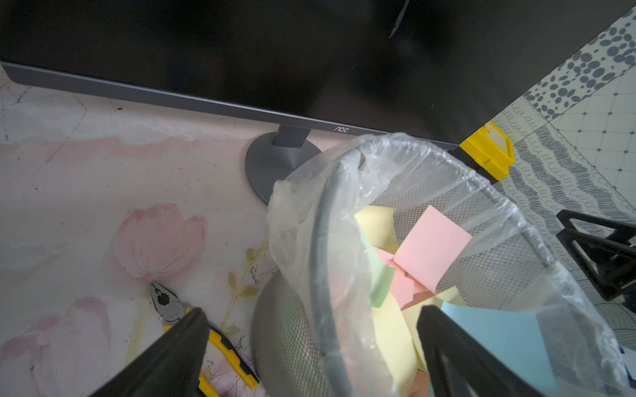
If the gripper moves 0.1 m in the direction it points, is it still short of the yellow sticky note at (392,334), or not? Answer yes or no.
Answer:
no
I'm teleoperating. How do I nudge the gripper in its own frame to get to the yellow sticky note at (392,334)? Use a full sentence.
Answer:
The fingertips will meet the yellow sticky note at (392,334) after a gripper-frame move of 2.7 in to the right, 4.2 in down and 2.4 in forward.
